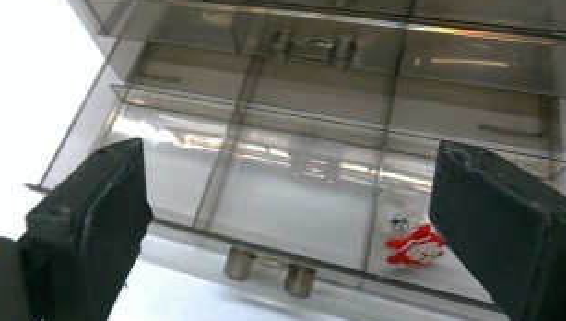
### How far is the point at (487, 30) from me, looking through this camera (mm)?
139 mm, roughly.

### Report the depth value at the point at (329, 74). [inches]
The point at (329, 74) sits about 8.6 in away.

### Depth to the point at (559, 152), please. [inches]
Depth: 7.3 in.

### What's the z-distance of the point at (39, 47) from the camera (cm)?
I'd say 25.5 cm.

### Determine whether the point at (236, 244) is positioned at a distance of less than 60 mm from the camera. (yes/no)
No.

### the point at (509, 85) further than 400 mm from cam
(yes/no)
No.

